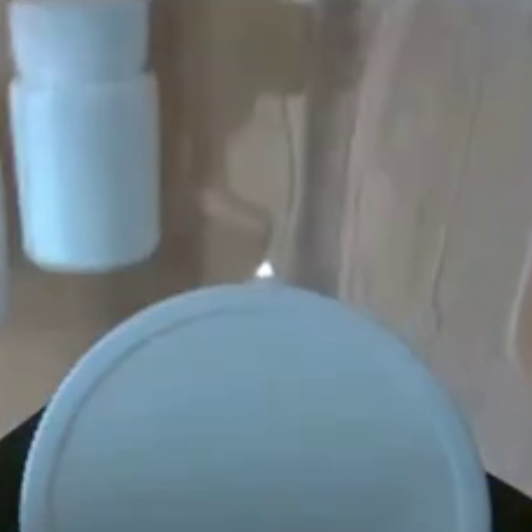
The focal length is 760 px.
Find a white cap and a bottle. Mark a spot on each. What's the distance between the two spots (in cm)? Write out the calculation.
White cap: at (82, 33), depth ≈ 18.2 cm
Bottle: at (87, 138), depth ≈ 19.1 cm
Offset in the image plane ≈ 2.3 cm
Depth offset = 19.1 - 18.2 = 0.9 cm
Total distance = √(offset in the image plane² + depth offset²) = √(2.3² + 0.9²) = 2.5 cm
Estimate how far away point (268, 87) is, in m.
0.224
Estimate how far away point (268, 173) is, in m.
0.237
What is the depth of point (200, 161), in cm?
23.6
